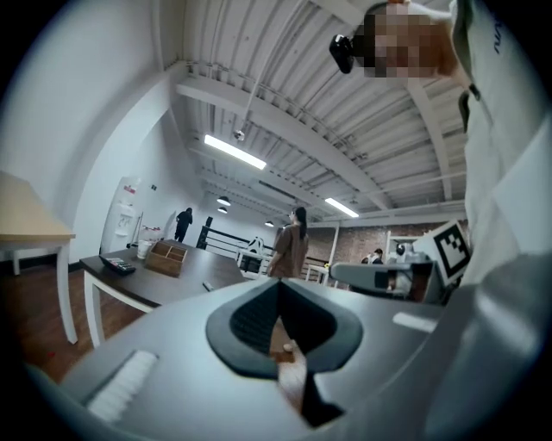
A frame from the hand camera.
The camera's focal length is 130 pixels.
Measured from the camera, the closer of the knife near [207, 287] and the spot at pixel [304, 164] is the knife near [207, 287].
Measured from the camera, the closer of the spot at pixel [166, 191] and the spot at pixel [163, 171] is the spot at pixel [163, 171].
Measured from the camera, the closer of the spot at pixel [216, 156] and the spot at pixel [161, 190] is the spot at pixel [161, 190].
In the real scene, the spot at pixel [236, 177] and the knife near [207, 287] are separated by 3.8m, point to point.
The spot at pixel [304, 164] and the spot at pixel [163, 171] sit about 2.8m from each other.
